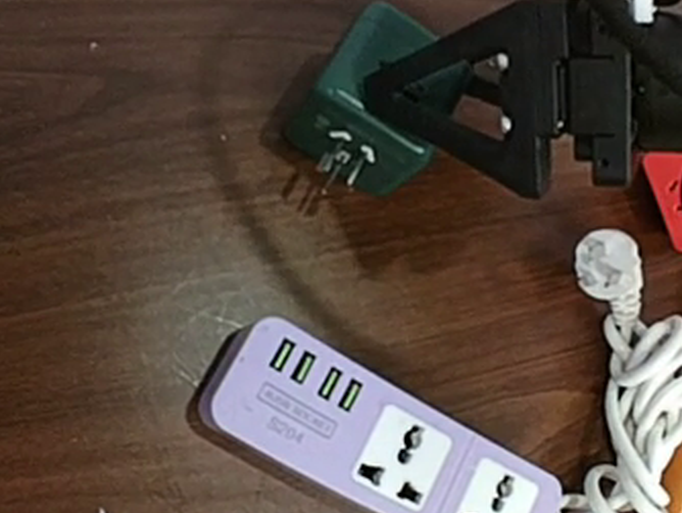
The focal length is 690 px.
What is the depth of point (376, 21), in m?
0.280
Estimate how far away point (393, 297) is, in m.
0.313
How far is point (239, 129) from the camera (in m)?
0.304
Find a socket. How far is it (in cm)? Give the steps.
Pixel: (337, 422)
Edges: (354, 501), (409, 396)
Size in the image = sqrt((409 - 354)^2 + (501 - 396)^2) = 119 px
Actual size: about 4.8 cm
Distance from the camera = focal length * actual size / size in the image = 690 * 4.8 / 119 = 27.8 cm
